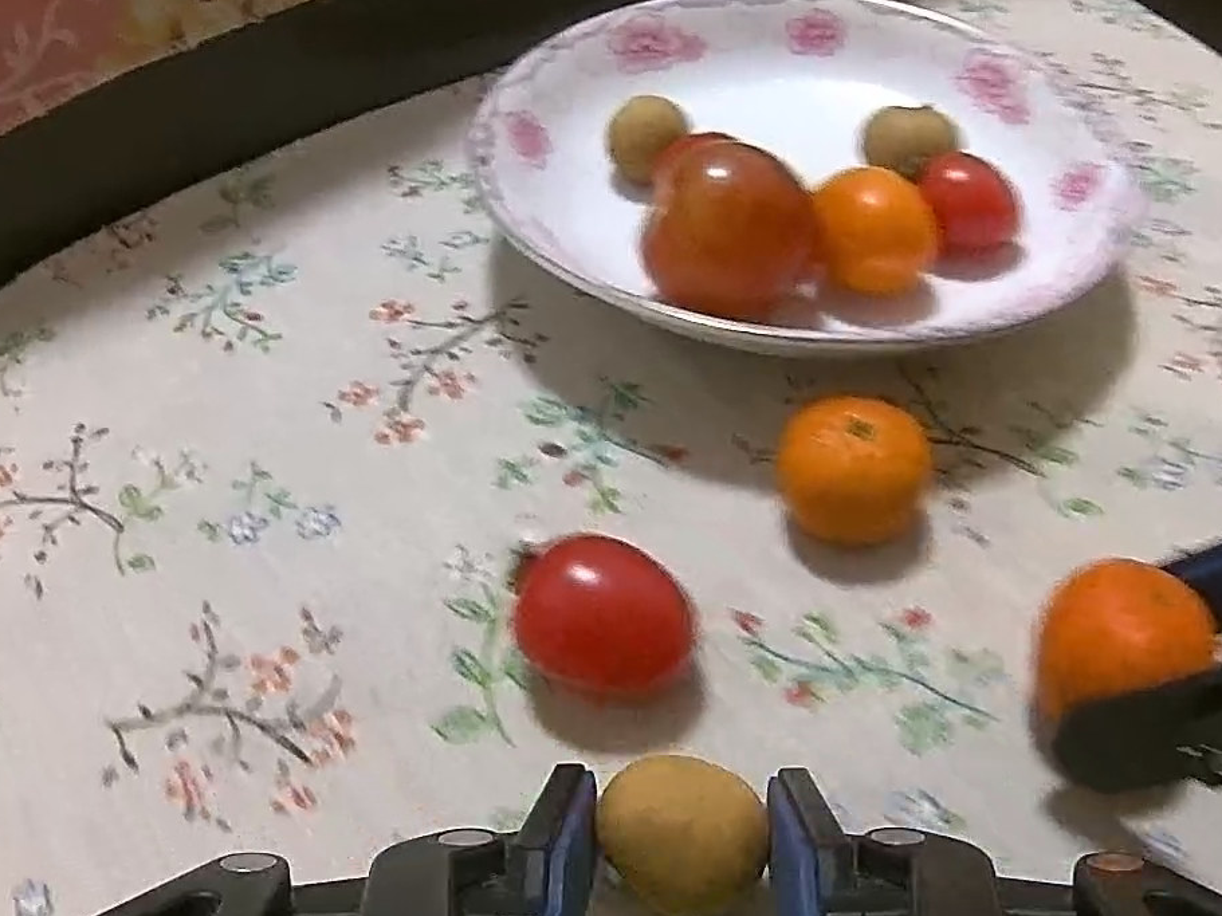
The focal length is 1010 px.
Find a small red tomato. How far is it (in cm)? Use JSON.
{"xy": [605, 620], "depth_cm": 17.6}
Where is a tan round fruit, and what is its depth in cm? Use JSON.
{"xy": [679, 826], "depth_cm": 14.7}
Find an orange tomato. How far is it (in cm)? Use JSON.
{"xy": [873, 215], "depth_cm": 23.2}
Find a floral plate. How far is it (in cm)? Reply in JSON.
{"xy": [784, 70], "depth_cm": 31.0}
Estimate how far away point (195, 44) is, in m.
0.26
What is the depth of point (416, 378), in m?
0.25
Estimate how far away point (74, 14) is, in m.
0.23
